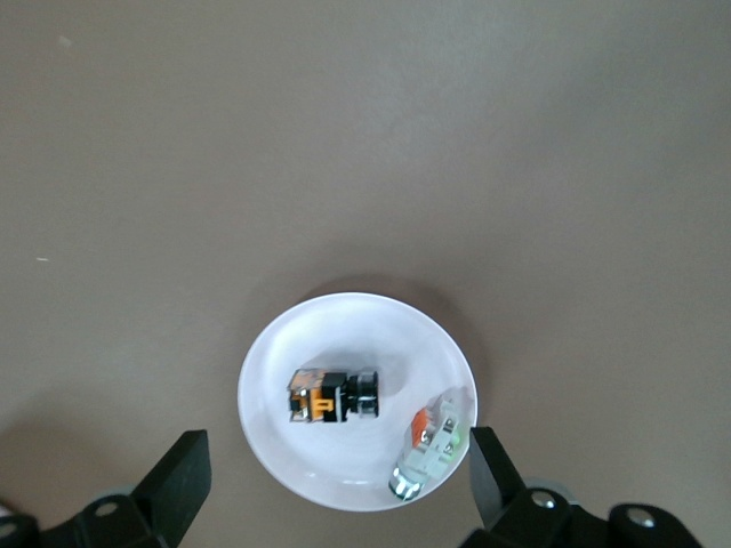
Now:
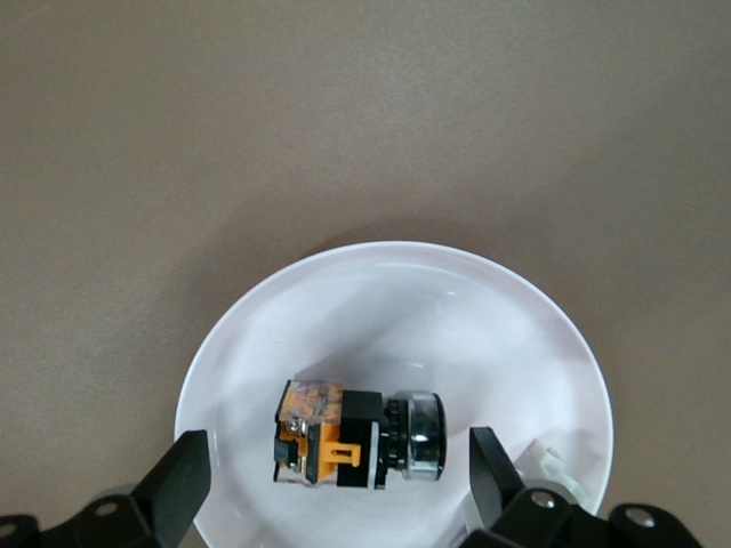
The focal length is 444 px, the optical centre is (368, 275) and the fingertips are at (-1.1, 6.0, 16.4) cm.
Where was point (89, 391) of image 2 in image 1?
[191, 383]
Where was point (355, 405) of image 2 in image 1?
[329, 380]
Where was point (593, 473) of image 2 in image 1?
[471, 409]
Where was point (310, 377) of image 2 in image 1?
[309, 366]
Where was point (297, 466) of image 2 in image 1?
[302, 413]
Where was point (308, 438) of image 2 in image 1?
[307, 398]
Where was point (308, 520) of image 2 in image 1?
[308, 441]
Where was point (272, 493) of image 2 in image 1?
[290, 428]
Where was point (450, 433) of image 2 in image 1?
[391, 392]
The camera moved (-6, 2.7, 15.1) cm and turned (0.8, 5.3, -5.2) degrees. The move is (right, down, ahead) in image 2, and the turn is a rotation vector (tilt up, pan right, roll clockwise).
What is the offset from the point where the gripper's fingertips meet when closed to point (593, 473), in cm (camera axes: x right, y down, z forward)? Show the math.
In image 1: (471, 409)
Lens distortion: small
Corrected for the turn = (471, 409) rotated by (-0.8, -5.3, 5.2) degrees = (416, 420)
Disparity in x = 416 - 593 = -177 px
Pixels from centre = 416 - 368 = 48 px
Depth = (focal length * move right - pixels from centre * move ahead) / disparity = (444 * (-6) - 48 * 15.1) / (-177) = (-2664 - 724.8) / (-177) = -3388.8 / (-177) = 19.1 cm
Right of the camera = (x - centre x) * depth / focal length = (593 - 368) * 19.1 / 444 = 9.7 cm
Down from the camera = (y - centre y) * depth / focal length = (473 - 275) * 19.1 / 444 = 8.5 cm
Offset = (right, down, depth) - fingertips = (9.7, 8.5, 19.1) - (-1.1, 6.0, 16.4) = (10.8, 2.5, 2.7) cm
Would the fingertips close on that exact spot? no
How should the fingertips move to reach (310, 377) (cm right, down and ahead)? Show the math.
In image 1: (309, 366)
Lens distortion: small
Corrected for the turn = (309, 366) rotated by (-0.8, -5.3, 5.2) degrees = (258, 366)
Disparity in x = 258 - 310 = -52 px
Pixels from centre = 258 - 368 = -110 px
Depth = (focal length * move right - pixels from centre * move ahead) / disparity = (444 * (-6) - (-110) * 15.1) / (-52) = (-2664 - (-1661)) / (-52) = -1003 / (-52) = 19.3 cm
Right of the camera = (x - centre x) * depth / focal length = (310 - 368) * 19.3 / 444 = -2.5 cm
Down from the camera = (y - centre y) * depth / focal length = (377 - 275) * 19.3 / 444 = 4.4 cm
Offset = (right, down, depth) - fingertips = (-2.5, 4.4, 19.3) - (-1.1, 6.0, 16.4) = (-1.4, -1.6, 2.9) cm
Would the fingertips close on that exact spot? no
